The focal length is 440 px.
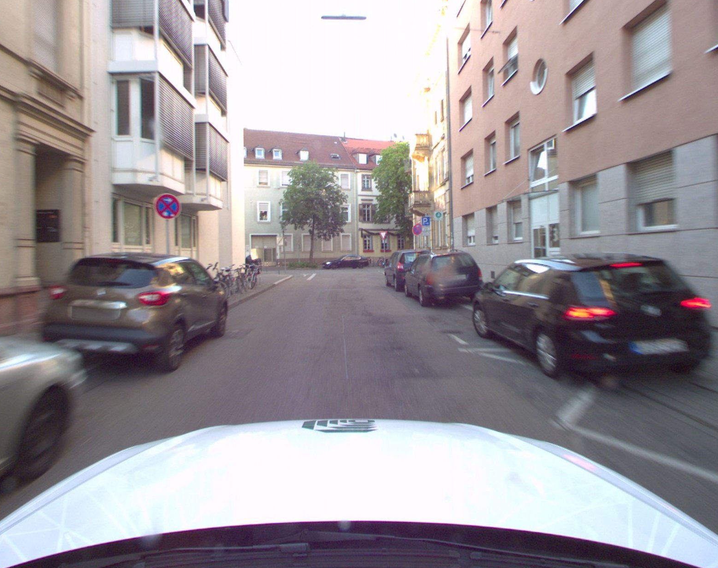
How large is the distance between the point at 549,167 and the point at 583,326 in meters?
10.4

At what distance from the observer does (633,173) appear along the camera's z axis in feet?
30.5

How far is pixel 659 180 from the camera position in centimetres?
864

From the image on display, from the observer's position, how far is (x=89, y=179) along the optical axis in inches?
402

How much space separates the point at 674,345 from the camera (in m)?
4.94

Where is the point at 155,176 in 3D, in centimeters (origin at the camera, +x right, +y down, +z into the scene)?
(-534, -278, 1114)

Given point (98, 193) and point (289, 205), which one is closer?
point (98, 193)

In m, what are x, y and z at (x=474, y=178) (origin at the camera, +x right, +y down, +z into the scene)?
(4.86, -4.51, 19.14)

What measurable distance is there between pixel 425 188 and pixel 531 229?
16396 mm

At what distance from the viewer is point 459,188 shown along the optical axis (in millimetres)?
21619

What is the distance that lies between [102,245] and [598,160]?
1196 centimetres

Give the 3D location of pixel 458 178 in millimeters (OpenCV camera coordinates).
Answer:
(4740, -5082, 21635)

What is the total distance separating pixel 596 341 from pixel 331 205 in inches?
1705

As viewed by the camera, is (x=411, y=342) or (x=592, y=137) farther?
(x=592, y=137)

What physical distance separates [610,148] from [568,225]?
7.73 feet

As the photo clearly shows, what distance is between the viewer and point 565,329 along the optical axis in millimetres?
5222

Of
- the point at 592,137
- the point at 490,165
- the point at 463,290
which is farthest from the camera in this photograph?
the point at 490,165

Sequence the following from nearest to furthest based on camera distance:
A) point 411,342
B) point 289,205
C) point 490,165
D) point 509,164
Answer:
point 411,342 → point 509,164 → point 490,165 → point 289,205

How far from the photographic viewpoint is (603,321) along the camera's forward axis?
5033mm

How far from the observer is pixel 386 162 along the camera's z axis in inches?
2018

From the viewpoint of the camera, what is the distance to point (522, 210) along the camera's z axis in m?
14.3

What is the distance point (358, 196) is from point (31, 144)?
1918 inches

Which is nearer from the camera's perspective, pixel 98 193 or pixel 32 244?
pixel 32 244
